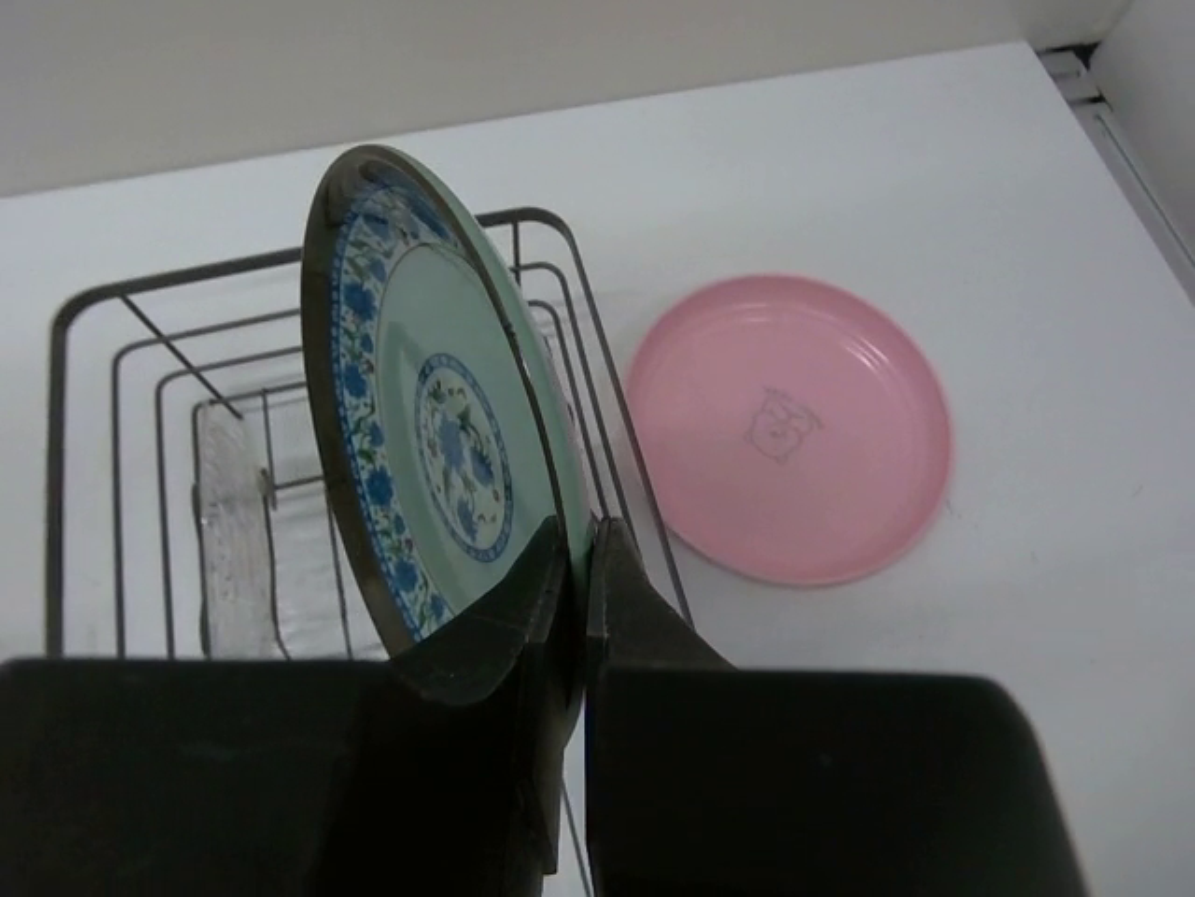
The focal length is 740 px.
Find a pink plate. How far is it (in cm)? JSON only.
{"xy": [790, 412], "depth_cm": 45.9}
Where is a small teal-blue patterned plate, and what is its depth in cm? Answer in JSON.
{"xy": [437, 477], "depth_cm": 20.5}
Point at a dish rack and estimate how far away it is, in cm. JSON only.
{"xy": [122, 569], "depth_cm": 40.4}
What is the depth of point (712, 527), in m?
0.426
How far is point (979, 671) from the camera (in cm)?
40.8
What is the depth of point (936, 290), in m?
0.504
